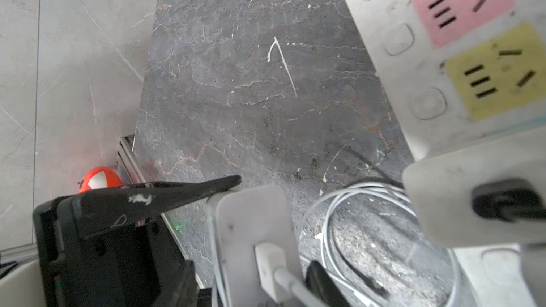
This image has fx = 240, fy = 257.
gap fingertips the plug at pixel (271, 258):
0.7 inches
